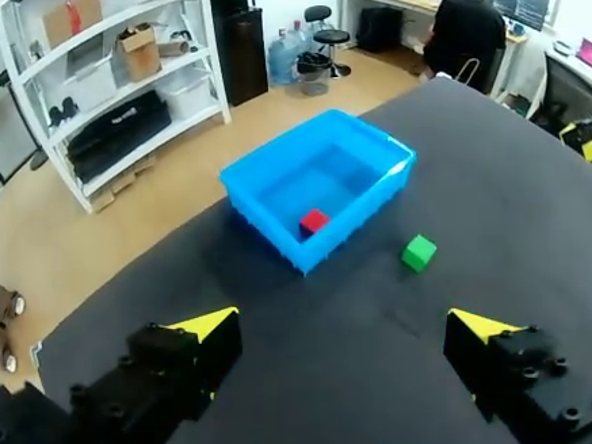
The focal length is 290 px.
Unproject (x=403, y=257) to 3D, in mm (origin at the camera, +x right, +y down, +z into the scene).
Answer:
(135, 47, 343)

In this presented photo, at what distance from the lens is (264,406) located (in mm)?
256

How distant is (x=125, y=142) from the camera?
1.45 meters

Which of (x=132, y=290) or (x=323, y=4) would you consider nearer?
(x=132, y=290)

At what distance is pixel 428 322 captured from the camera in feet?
0.96

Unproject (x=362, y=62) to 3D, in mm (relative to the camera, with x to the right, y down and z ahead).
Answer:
(581, -1503, 2337)

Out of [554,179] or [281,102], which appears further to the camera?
[281,102]

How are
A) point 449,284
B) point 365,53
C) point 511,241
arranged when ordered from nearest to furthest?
point 449,284 < point 511,241 < point 365,53

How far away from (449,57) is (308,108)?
1.04m

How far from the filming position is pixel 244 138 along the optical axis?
1.71 meters

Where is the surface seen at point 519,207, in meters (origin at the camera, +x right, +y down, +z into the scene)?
(0.379, -0.021, 0.378)

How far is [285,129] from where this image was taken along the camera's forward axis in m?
1.75

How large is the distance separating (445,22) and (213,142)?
1684 millimetres

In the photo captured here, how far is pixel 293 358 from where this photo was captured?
0.29 m

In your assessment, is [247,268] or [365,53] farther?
[365,53]

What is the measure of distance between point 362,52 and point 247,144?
1787 millimetres

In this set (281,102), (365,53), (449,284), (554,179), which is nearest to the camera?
(449,284)

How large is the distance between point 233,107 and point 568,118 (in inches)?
84.84

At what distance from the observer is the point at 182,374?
0.07 metres

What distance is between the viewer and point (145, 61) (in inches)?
45.27

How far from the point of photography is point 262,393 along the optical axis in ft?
0.87

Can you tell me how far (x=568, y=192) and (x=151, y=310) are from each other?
0.77 m

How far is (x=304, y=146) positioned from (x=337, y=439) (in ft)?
1.33
